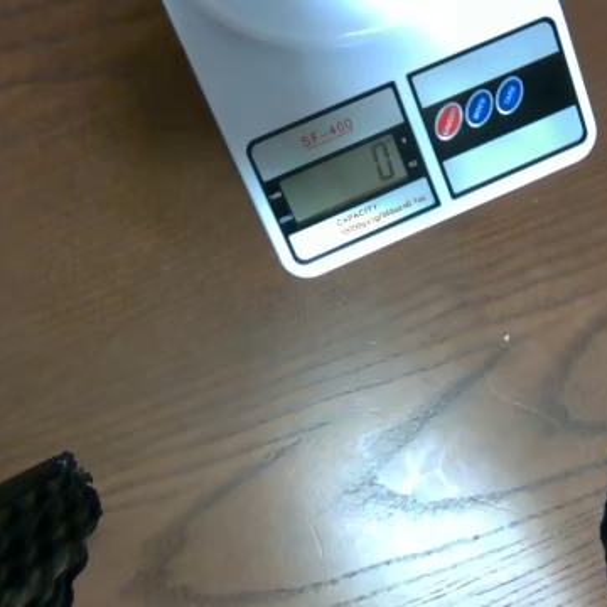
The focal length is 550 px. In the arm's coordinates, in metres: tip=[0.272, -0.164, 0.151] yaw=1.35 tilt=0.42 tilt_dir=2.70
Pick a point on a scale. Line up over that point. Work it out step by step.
Scale: at (400, 107)
Spot straight below the gripper: (318, 361)
Offset right in the image: about 0.033 m
Offset up in the image: about 0.111 m
Image right, in the arm's axes = (cos(yaw), sin(yaw)) = (cos(1.35), sin(1.35)) = (0.219, 0.976)
Image up, in the arm's axes = (-sin(yaw), cos(yaw)) = (-0.976, 0.219)
Move = offset right * image right + offset up * image up = 0.033 * (0.219, 0.976) + 0.111 * (-0.976, 0.219) = (-0.101, 0.057) m
New position = tip + move = (0.272, -0.164) + (-0.101, 0.057) = (0.171, -0.107) m
Distance to move = sqrt((-0.101)^2 + 0.057^2) = 0.116 m
Lined up before the move (within 0.02 m)? 0.116 >= 0.02, so no
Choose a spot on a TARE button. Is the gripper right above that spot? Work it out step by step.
TARE button: at (478, 108)
Spot straight below the gripper: (318, 361)
Offset right in the image: about 0.066 m
Offset up in the image: about 0.111 m
Image right, in the arm's axes = (cos(yaw), sin(yaw)) = (cos(1.35), sin(1.35)) = (0.219, 0.976)
Image up, in the arm's axes = (-sin(yaw), cos(yaw)) = (-0.976, 0.219)
Move = offset right * image right + offset up * image up = 0.066 * (0.219, 0.976) + 0.111 * (-0.976, 0.219) = (-0.094, 0.089) m
New position = tip + move = (0.272, -0.164) + (-0.094, 0.089) = (0.178, -0.075) m
Distance to move = sqrt((-0.094)^2 + 0.089^2) = 0.129 m
Lined up (within 0.02 m)? 0.129 >= 0.02, so no
